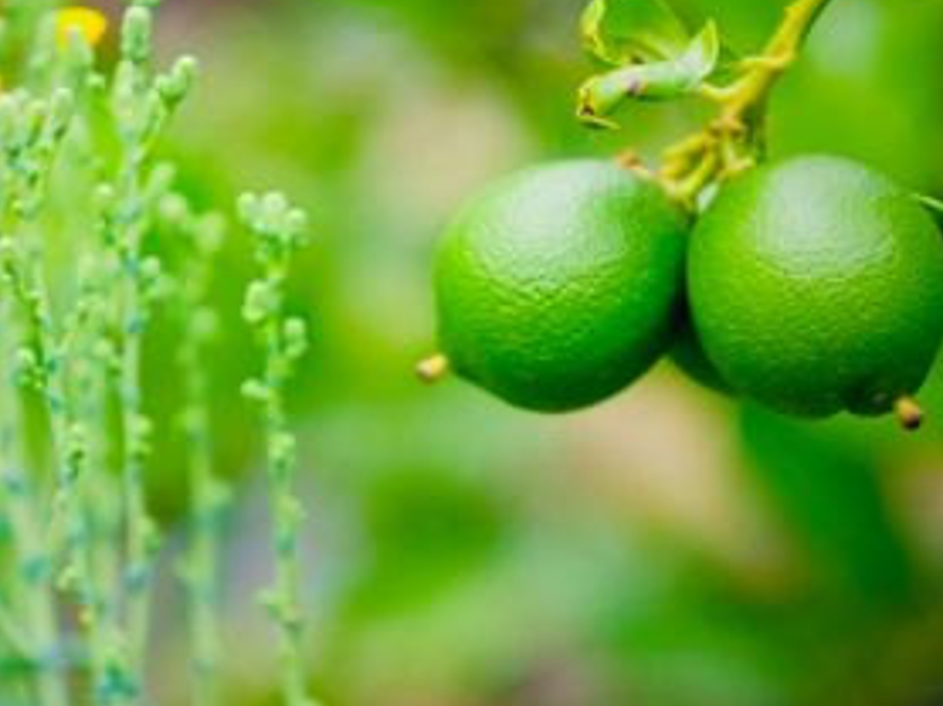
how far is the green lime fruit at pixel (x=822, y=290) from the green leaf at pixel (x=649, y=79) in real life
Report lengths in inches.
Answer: approximately 1.8 inches
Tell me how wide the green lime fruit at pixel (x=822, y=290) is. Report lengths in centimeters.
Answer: approximately 4.8 centimeters
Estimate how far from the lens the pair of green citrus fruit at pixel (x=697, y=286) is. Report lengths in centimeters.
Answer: approximately 49.4 centimeters
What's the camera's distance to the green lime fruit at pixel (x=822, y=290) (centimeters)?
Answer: approximately 47.7 centimeters
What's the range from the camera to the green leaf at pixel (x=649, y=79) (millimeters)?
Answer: approximately 470 millimeters
